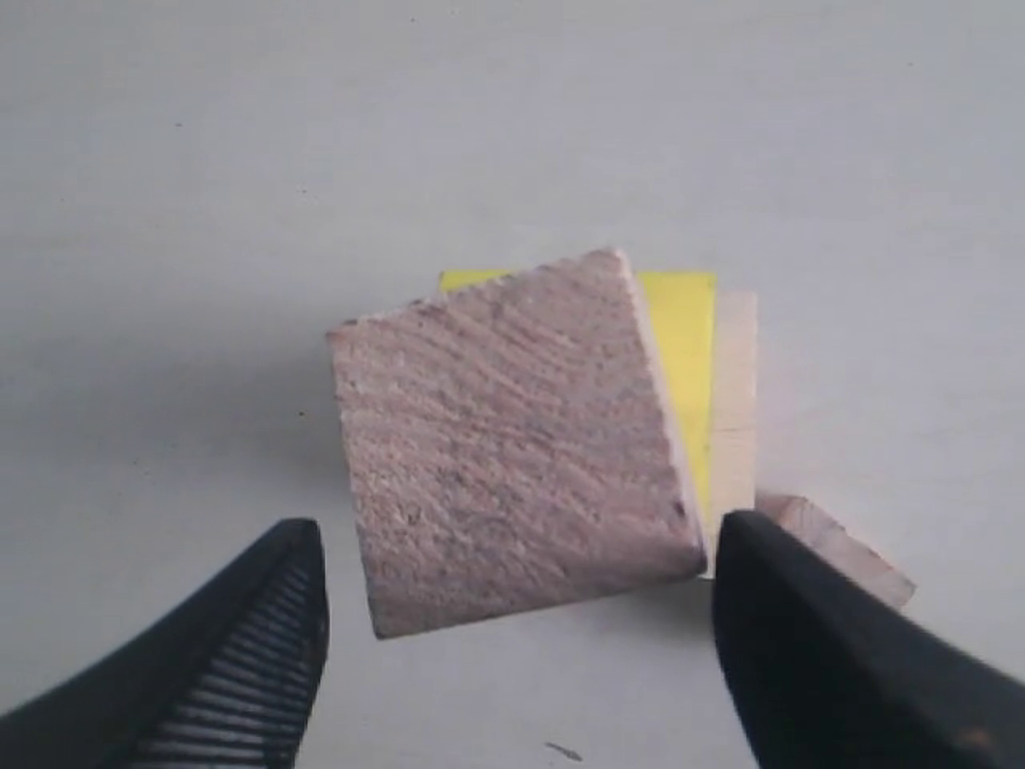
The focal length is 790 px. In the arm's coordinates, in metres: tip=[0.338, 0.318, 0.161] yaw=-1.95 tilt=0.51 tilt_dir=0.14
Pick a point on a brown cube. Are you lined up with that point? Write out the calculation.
Brown cube: pixel (514, 449)
Where the gripper would land: (520, 575)
Offset right in the image ≈ 0.000 m
Offset up in the image ≈ 0.019 m
Image right, in the arm's axes = (cos(yaw), sin(yaw)) = (cos(-1.95), sin(-1.95)) = (-0.370, -0.929)
Image up, in the arm's axes = (-sin(yaw), cos(yaw)) = (0.929, -0.370)
Move = offset right · image right + offset up · image up = 0.000 · (-0.370, -0.929) + 0.019 · (0.929, -0.370) = (0.018, -0.007) m
New position = tip + move = (0.338, 0.318) + (0.018, -0.007) = (0.356, 0.311) m
Length of the move = √(0.018² + (-0.007)²) = 0.019 m
Lined up (within 0.02 m)? 0.019 < 0.02, so yes
